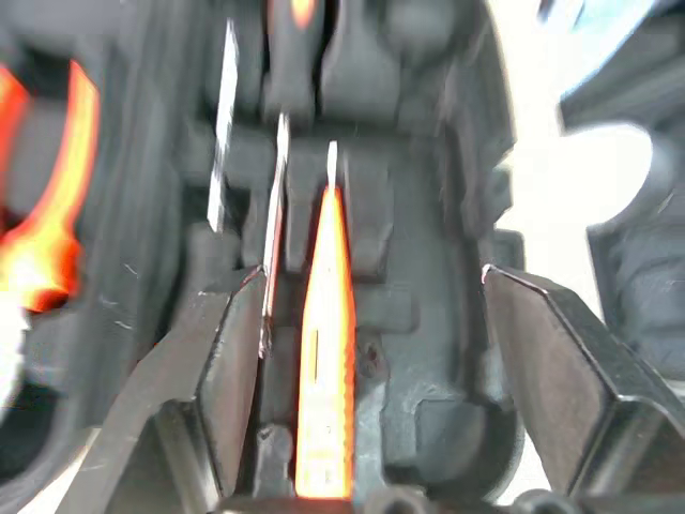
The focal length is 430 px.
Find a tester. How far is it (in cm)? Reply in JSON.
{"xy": [324, 342], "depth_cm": 14.5}
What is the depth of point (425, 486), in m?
0.157
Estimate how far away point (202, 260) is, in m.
0.151
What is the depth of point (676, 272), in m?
0.321
